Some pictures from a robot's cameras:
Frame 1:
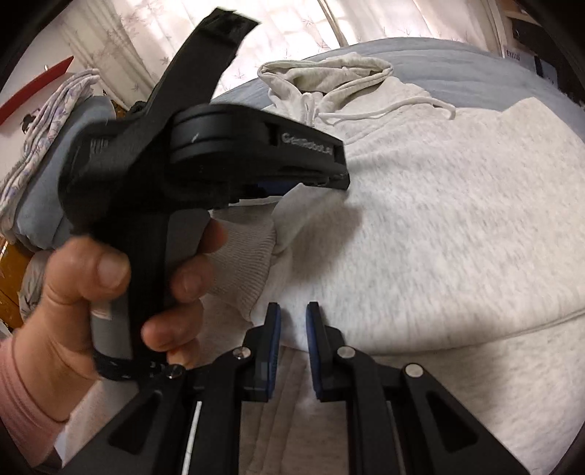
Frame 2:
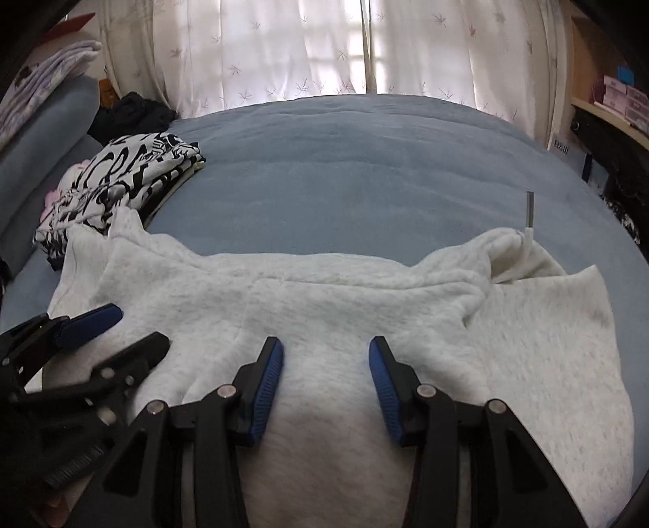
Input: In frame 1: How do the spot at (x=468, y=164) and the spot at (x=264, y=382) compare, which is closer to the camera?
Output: The spot at (x=264, y=382).
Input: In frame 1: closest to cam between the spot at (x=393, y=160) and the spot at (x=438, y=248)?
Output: The spot at (x=438, y=248).
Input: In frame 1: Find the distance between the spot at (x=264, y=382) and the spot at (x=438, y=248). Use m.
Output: 0.097 m.
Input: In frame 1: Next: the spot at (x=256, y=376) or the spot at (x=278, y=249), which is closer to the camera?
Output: The spot at (x=256, y=376).
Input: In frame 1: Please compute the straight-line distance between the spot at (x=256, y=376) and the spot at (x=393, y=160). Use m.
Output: 0.155 m.
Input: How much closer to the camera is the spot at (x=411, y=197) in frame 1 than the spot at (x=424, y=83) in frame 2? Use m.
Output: 0.650 m.
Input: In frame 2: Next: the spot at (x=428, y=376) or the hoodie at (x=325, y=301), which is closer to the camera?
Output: The spot at (x=428, y=376).
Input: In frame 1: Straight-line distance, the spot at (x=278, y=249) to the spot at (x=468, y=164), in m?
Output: 0.148 m.
